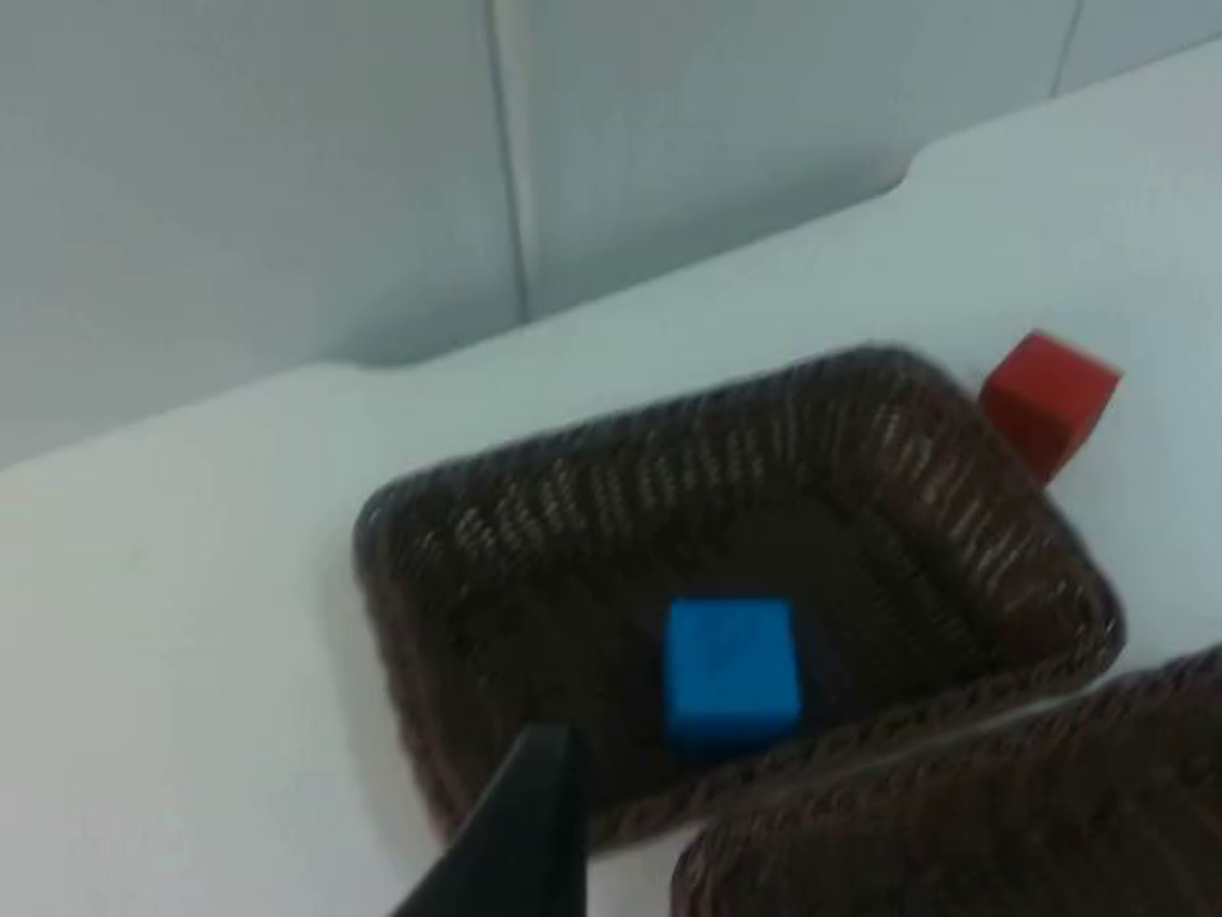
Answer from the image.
After turning the image 90 degrees clockwise, is the blue cube seen at [732, 660] below or above the red cube seen at [1045, 396]?
Answer: Above.
If things can only be pushed leftward in the camera's view, which of the red cube seen at [1045, 396] or the blue cube seen at [732, 660] should be pushed to widen the gap between them?
Answer: The blue cube.
